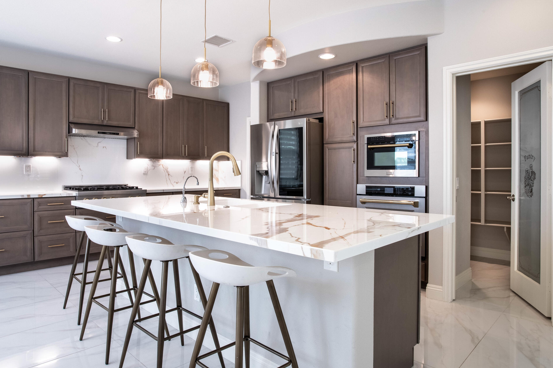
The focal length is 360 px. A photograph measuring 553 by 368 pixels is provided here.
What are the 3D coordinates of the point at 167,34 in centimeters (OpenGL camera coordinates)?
(-117, 161, -371)

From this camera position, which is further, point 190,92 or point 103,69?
point 190,92

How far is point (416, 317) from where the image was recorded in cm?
209

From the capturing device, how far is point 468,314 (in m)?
2.93

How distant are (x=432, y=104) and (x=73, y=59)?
4.32 meters

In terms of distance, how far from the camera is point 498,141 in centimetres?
447

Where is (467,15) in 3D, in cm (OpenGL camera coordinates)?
(159, 142, -298)

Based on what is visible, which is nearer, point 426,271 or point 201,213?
point 201,213

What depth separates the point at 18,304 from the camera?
118 inches

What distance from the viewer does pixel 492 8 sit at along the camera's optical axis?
2.85 metres

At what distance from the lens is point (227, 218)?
6.23 ft

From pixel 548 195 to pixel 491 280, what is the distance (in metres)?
1.42

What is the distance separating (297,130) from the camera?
415 centimetres

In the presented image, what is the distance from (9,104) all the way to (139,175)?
183 cm

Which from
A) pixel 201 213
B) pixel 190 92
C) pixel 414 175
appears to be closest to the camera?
pixel 201 213

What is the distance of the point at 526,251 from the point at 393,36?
2215 mm

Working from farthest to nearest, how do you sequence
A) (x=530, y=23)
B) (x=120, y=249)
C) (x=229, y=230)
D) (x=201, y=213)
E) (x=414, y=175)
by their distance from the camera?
(x=120, y=249)
(x=414, y=175)
(x=530, y=23)
(x=201, y=213)
(x=229, y=230)

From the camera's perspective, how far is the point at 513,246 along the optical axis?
3424 mm

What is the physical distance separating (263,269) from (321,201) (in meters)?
2.97

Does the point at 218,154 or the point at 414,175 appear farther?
the point at 414,175

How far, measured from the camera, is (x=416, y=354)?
228cm

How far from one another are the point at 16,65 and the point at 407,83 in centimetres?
442

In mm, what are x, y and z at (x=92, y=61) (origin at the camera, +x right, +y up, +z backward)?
(-2451, 1632, -4596)
